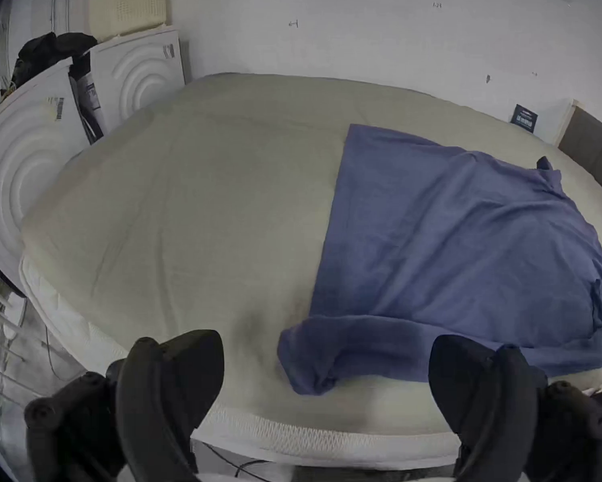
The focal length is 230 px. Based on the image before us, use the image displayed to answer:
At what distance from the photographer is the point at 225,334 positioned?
18.0 cm

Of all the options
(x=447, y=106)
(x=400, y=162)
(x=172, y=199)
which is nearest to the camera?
(x=172, y=199)

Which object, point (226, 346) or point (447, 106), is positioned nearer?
point (226, 346)

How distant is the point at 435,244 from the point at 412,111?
54.5 centimetres

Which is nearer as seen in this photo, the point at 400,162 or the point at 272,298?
the point at 272,298

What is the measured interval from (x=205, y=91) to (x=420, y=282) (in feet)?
2.91

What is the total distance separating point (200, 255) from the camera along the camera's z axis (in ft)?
0.75

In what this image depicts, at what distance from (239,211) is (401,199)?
206 mm

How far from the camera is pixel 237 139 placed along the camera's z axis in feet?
1.28

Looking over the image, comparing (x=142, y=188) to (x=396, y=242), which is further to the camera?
(x=142, y=188)

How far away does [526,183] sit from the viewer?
305mm

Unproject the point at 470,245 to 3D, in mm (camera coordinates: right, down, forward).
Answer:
(201, 6, 222)

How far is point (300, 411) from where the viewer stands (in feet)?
0.47

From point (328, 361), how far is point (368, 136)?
0.39m

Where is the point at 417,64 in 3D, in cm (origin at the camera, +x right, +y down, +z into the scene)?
(51.1, -81.5, 74.3)

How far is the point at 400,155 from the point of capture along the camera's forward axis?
35.1 cm

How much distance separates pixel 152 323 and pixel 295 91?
726 mm

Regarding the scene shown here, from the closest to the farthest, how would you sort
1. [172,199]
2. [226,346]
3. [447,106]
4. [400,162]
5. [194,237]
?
[226,346]
[194,237]
[172,199]
[400,162]
[447,106]

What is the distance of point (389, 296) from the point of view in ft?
0.63

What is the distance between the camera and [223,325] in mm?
185

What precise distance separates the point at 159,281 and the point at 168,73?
1.17 m

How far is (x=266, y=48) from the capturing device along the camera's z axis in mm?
859

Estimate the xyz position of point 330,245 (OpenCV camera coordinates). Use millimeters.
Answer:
(30, 5, 233)
